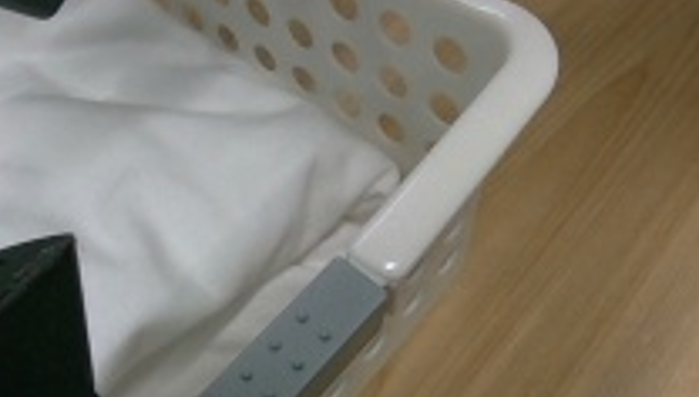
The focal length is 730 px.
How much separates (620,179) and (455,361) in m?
0.08

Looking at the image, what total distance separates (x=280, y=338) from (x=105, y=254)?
2.64 inches

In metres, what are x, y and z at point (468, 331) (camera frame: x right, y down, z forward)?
(0.033, 0.037, 0.198)

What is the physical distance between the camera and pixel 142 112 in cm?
18.6

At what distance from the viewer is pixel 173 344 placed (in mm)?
162

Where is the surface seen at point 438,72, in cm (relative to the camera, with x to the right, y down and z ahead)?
(2.0, -2.8, 16.5)

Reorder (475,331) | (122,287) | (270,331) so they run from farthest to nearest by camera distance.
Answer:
(475,331), (122,287), (270,331)

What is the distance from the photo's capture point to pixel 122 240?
0.519 ft

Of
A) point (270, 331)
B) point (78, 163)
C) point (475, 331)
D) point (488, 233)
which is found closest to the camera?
point (270, 331)

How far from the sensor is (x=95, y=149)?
17.6 cm

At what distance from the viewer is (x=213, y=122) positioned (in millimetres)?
183

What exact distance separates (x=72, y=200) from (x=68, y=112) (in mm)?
30

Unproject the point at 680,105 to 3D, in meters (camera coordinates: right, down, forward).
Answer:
(0.110, -0.030, 0.246)

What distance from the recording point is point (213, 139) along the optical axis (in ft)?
0.58

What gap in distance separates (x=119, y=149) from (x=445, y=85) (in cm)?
7.8

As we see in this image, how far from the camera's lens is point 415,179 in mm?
123

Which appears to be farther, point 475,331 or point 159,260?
point 475,331

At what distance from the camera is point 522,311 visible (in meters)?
0.20

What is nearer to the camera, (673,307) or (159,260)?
(159,260)

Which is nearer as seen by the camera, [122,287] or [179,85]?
[122,287]

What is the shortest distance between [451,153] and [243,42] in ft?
0.34

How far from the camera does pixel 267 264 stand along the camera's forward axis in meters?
0.17

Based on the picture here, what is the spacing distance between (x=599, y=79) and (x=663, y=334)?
0.10m
